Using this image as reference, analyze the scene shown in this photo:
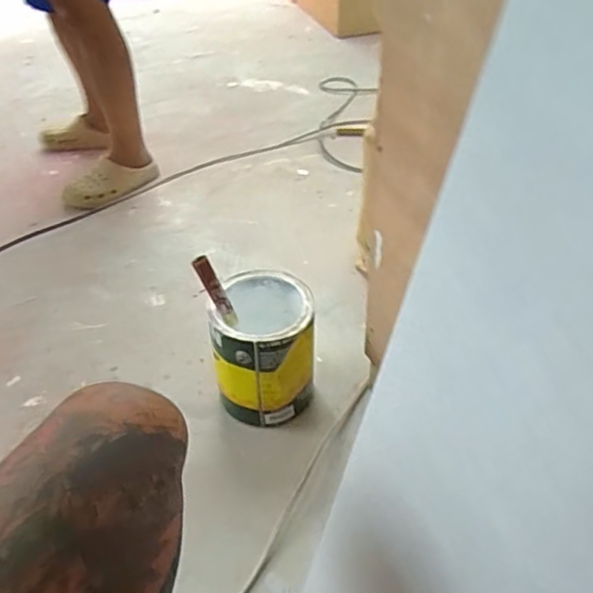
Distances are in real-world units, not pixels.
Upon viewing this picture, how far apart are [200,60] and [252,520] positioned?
2.28 m

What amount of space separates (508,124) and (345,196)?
1182 millimetres

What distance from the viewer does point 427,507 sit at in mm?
583

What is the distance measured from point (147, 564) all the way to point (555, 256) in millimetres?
387

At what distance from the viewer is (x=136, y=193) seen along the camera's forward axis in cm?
163.3

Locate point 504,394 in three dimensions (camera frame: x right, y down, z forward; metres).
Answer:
(0.184, 0.087, 0.523)

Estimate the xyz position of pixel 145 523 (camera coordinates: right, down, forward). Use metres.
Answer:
(-0.113, 0.170, 0.443)

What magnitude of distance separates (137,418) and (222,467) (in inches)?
19.57

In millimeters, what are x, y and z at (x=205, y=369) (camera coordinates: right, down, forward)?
(-172, 139, 1115)

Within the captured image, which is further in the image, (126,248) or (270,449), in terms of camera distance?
(126,248)

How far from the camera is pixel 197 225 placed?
4.917ft

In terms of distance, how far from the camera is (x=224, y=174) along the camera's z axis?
1696 mm

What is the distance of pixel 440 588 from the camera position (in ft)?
1.93

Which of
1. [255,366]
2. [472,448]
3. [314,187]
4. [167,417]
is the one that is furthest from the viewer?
[314,187]

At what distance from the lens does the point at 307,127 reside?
6.291 ft

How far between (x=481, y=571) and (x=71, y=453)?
0.40m

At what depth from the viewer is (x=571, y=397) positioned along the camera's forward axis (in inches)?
19.80

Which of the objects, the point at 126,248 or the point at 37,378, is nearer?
the point at 37,378

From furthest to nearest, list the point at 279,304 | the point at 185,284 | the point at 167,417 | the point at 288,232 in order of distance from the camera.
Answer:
1. the point at 288,232
2. the point at 185,284
3. the point at 279,304
4. the point at 167,417

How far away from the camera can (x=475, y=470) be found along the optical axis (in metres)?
0.55

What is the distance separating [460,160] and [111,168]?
138.3 centimetres

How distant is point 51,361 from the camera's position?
1.13m

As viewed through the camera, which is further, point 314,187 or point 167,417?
point 314,187
